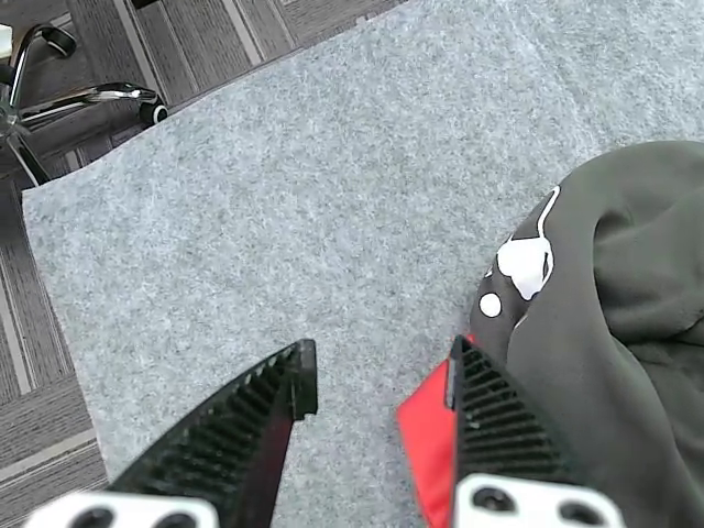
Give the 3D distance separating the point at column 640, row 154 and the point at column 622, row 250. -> Estimated: 2.2 inches.
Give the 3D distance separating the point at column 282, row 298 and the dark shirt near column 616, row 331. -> Estimated: 6.3 inches.
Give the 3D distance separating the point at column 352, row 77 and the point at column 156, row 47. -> Estimated: 42.9 inches.
